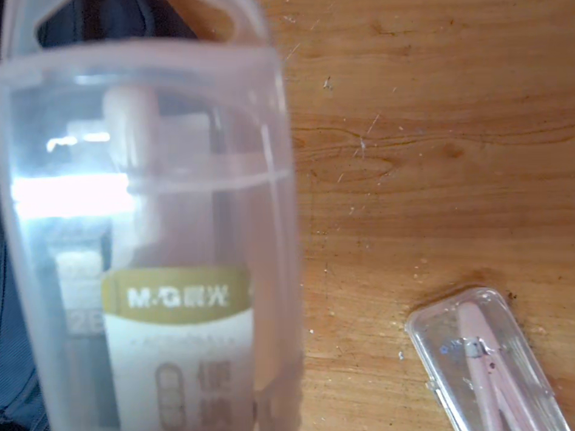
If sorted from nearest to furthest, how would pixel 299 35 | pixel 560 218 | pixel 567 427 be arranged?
pixel 567 427 < pixel 560 218 < pixel 299 35

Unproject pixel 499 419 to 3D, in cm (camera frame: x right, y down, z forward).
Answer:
(10.2, 9.7, 23.3)

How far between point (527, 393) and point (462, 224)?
0.09 meters

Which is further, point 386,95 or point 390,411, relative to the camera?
point 386,95

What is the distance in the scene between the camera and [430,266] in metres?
0.25

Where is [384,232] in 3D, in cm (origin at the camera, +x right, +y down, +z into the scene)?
(5.1, 1.0, 25.5)

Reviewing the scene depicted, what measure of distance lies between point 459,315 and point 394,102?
11.8 centimetres

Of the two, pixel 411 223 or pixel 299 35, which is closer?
pixel 411 223

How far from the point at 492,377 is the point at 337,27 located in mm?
206

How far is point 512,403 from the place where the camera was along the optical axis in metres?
0.23

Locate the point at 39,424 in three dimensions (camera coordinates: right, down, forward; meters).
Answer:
(-0.121, 0.096, 0.173)

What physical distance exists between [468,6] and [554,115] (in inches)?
2.93

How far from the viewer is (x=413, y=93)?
26.8cm

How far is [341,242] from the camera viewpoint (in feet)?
0.84

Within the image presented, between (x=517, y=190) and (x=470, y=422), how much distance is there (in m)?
0.12

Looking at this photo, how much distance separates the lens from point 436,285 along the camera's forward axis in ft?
0.82

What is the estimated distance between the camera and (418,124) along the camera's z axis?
0.869 feet

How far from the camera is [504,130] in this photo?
262 mm

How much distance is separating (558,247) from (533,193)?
0.093ft

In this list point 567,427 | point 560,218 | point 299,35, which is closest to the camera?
point 567,427

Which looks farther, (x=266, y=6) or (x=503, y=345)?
(x=266, y=6)

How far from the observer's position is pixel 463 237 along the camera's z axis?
253 mm

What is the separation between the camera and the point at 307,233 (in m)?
0.26
